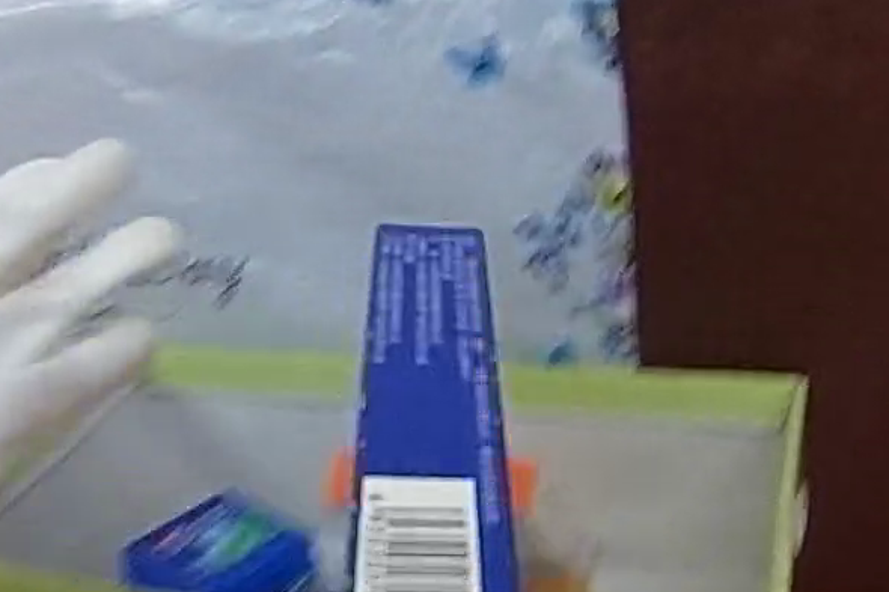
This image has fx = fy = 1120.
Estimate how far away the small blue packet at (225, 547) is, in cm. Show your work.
Actual size: about 6.5 cm
Edges: (138, 537), (316, 559)
Size in pixels = sqrt((316 - 138)^2 + (559 - 537)^2) = 179 px
Distance = focal length * actual size / size in pixels = 1120 * 6.5 / 179 = 40.7 cm
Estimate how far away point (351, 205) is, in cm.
42.8
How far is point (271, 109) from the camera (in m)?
0.423
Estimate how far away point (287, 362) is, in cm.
45.5
